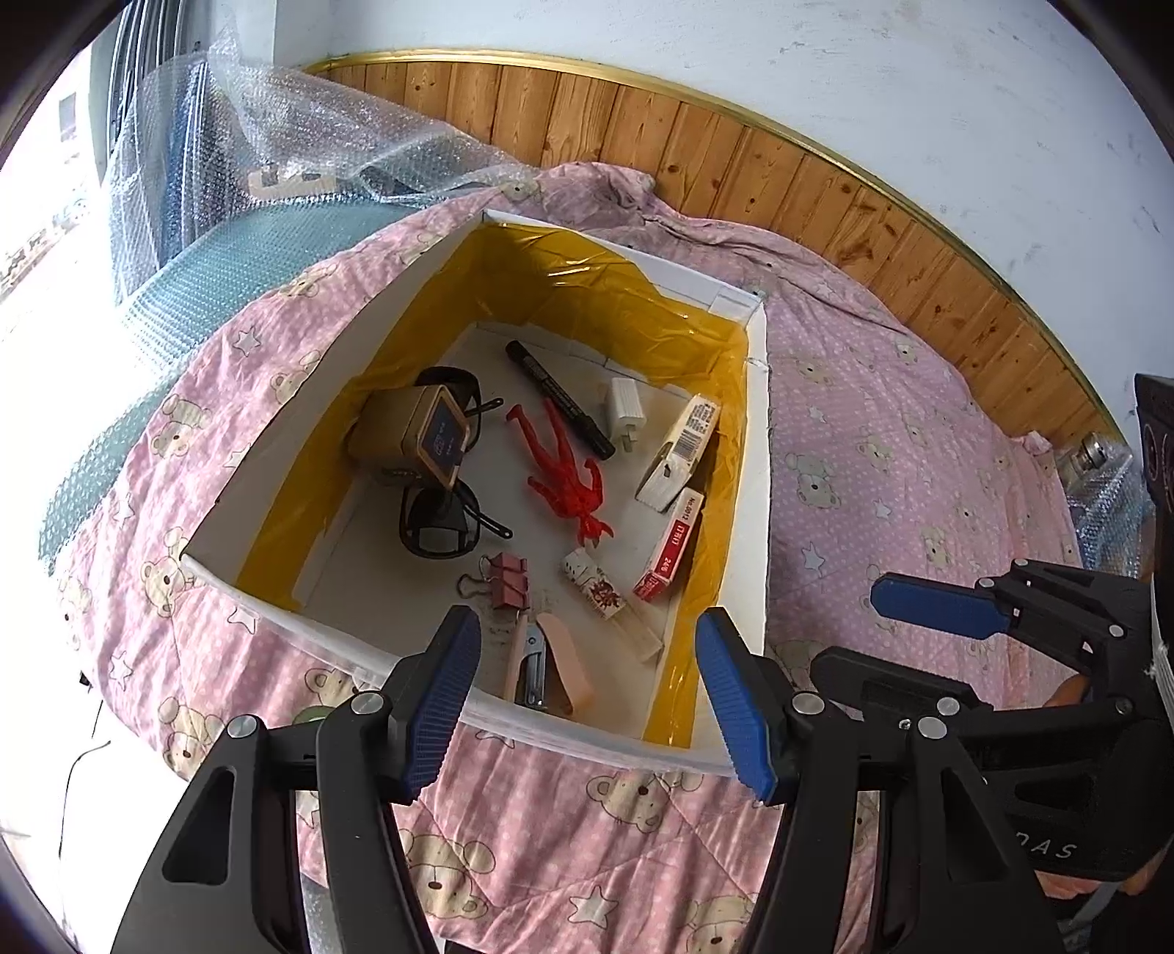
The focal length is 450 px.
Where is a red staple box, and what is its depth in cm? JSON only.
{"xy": [671, 547], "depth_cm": 26.5}
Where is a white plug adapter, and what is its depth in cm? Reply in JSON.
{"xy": [628, 412], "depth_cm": 32.6}
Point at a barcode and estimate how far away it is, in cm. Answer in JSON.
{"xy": [679, 450], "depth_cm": 28.4}
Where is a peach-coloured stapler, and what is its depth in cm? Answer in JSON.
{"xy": [547, 664], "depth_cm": 23.4}
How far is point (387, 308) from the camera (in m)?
0.226
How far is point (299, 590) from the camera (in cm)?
22.0
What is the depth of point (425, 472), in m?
0.240
